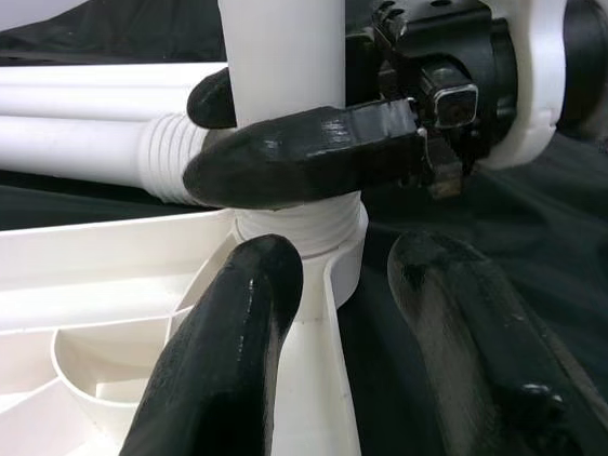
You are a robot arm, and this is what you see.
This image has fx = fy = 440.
the spot at x=330, y=240 depth (from camera)	6in
the spot at x=10, y=29 depth value	18in
the spot at x=281, y=252 to the spot at x=304, y=75 straight line	2in
the spot at x=304, y=75 distance to camera	5in
more distant of the spot at x=437, y=161 / the spot at x=281, y=252	the spot at x=437, y=161
